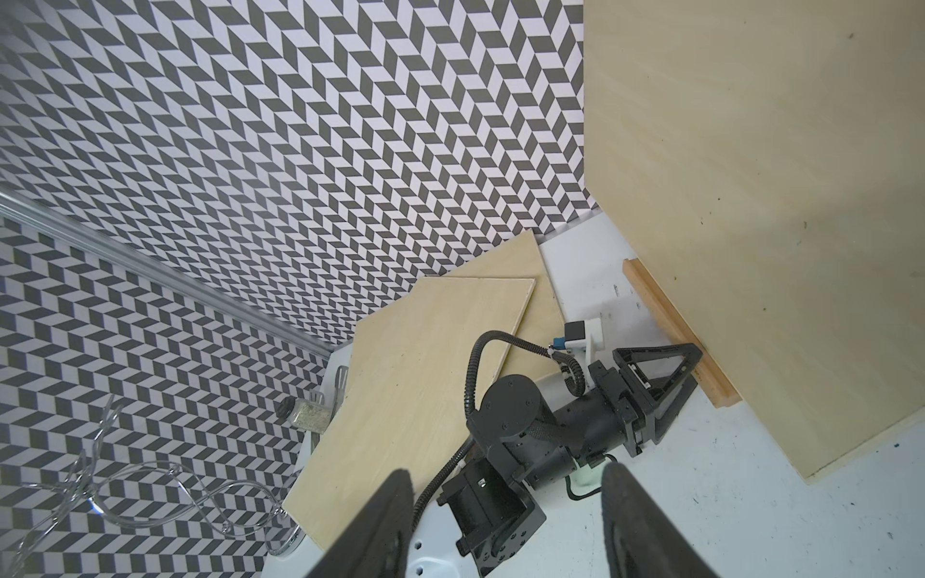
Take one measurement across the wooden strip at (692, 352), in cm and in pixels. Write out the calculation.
True size: about 19.8 cm
Edge pixels: (628, 259), (729, 405)
Size in pixels = sqrt((729 - 628)^2 + (405 - 259)^2) = 178 px
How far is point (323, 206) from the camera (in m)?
0.594
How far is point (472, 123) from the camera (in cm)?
48.7
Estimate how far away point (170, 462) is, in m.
0.636
